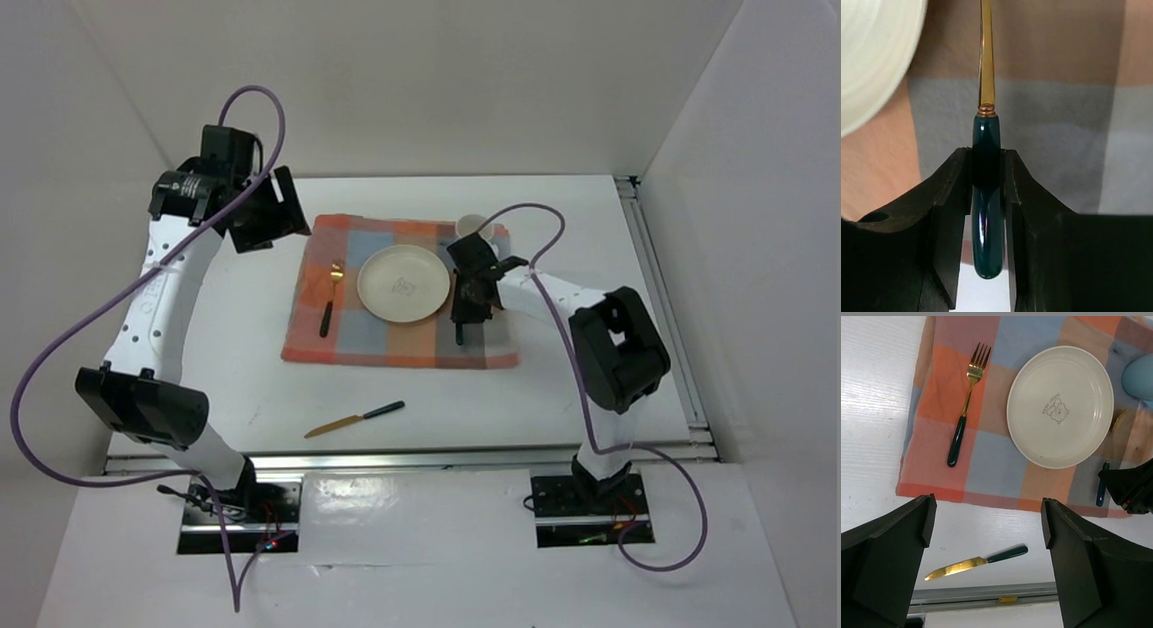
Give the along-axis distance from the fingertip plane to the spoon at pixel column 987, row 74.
1.8 centimeters forward.
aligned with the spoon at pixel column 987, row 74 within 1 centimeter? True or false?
false
